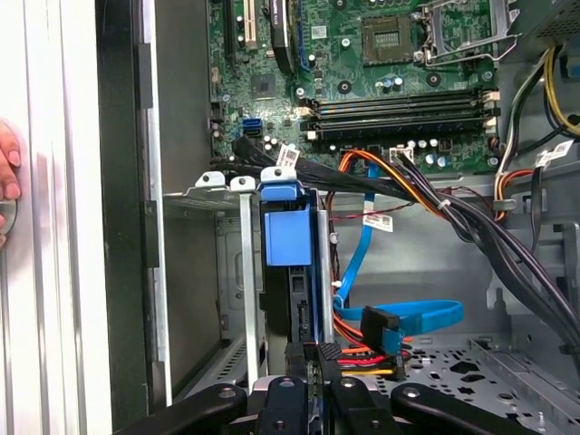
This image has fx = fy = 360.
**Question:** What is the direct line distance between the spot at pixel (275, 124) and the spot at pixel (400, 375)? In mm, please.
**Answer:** 224 mm.

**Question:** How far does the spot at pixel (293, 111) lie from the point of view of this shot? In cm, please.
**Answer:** 31.6 cm.

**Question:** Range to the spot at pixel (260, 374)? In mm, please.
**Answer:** 180 mm.

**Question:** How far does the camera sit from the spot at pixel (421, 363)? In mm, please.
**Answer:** 279 mm.

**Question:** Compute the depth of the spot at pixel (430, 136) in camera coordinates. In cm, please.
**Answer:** 29.8 cm.

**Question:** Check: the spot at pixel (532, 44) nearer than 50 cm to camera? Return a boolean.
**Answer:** True

